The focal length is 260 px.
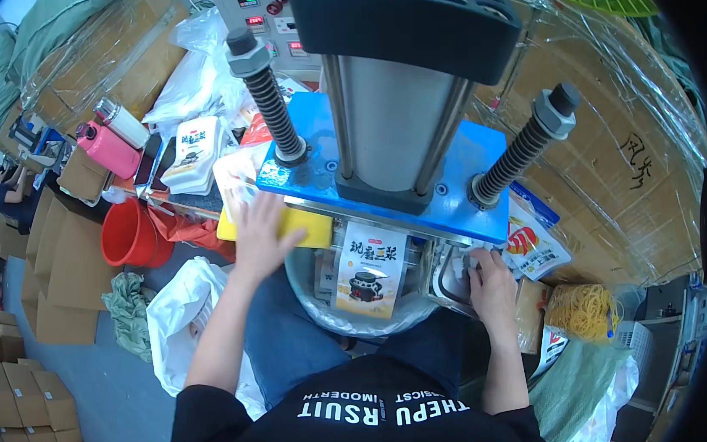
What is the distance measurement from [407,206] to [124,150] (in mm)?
719

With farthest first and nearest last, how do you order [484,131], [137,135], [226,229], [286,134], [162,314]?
1. [162,314]
2. [137,135]
3. [226,229]
4. [484,131]
5. [286,134]

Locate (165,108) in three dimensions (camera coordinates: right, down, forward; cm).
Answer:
(-48.6, -30.6, 50.0)

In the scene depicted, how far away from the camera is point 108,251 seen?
81.6 centimetres

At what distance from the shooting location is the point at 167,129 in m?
0.531

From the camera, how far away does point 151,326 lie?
21.55 inches

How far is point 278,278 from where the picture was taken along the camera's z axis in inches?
20.36

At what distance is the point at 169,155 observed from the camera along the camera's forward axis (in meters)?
0.554

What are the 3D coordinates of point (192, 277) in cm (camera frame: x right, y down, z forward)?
(-47.9, 17.1, 65.7)

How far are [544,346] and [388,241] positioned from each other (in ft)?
1.150

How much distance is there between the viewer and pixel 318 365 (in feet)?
1.422

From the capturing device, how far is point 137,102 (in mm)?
515

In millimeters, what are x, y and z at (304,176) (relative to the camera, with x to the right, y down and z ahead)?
(-42, -39, 222)

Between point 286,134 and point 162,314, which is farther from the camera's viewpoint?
point 162,314

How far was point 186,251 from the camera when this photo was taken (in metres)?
1.227

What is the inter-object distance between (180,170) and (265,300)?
312 mm

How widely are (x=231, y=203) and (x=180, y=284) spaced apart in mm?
437

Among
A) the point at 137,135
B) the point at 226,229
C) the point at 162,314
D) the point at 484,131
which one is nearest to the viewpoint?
the point at 484,131

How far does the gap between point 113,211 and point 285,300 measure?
3.747 ft

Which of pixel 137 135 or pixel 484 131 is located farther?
pixel 137 135

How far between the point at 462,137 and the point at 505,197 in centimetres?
7.1

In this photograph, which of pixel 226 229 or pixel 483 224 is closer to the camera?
pixel 483 224

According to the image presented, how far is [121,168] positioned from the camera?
481 mm
